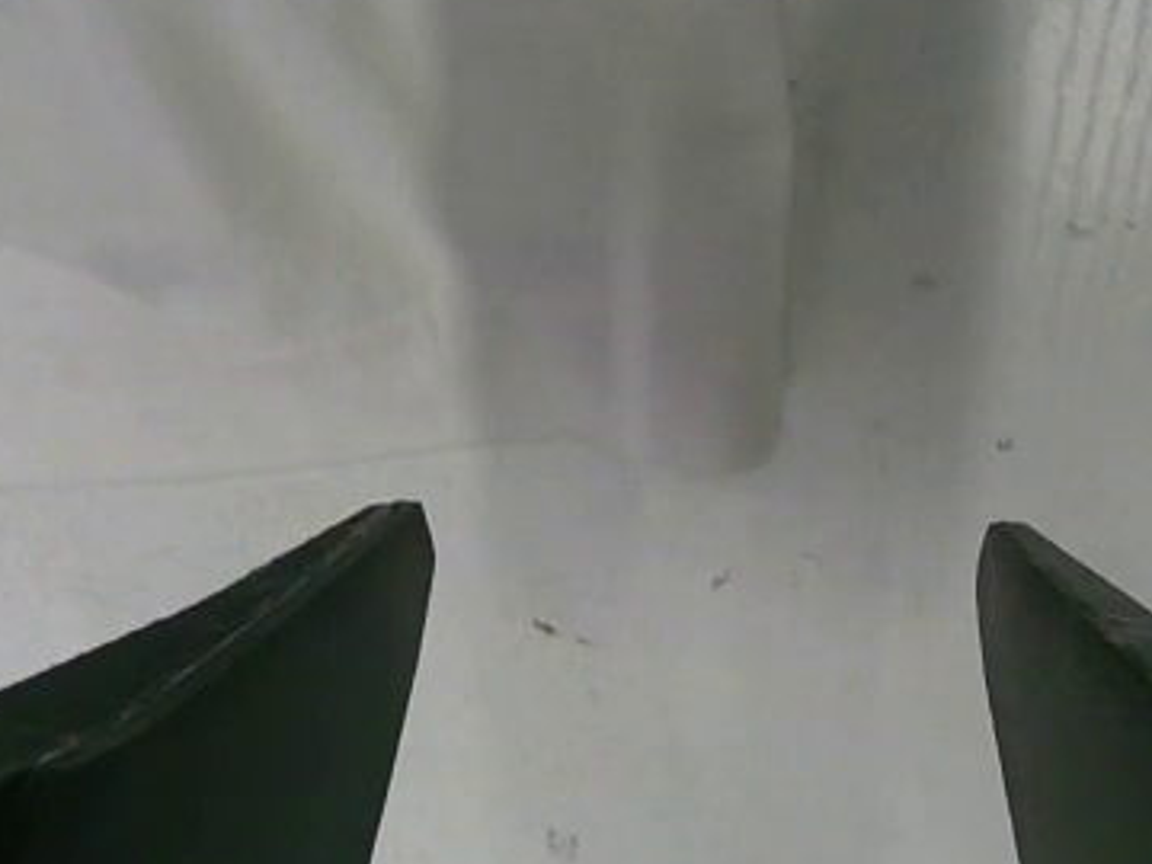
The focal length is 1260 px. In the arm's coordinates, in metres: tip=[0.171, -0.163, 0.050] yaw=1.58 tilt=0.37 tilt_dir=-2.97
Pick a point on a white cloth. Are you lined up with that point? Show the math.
White cloth: pixel (251, 17)
Going straight down, the gripper lands at: (725, 389)
Offset right in the image: about -0.060 m
Offset up in the image: about 0.054 m
Image right, in the arm's axes = (cos(yaw), sin(yaw)) = (cos(1.58), sin(1.58)) = (-0.009, 1.000)
Image up, in the arm's axes = (-sin(yaw), cos(yaw)) = (-1.000, -0.009)
Move = offset right * image right + offset up * image up = -0.060 * (-0.009, 1.000) + 0.054 * (-1.000, -0.009) = (-0.053, -0.060) m
New position = tip + move = (0.171, -0.163) + (-0.053, -0.060) = (0.118, -0.223) m
Distance to move = sqrt((-0.053)^2 + (-0.060)^2) = 0.080 m
Lined up (within 0.02 m)? 0.080 >= 0.02, so no
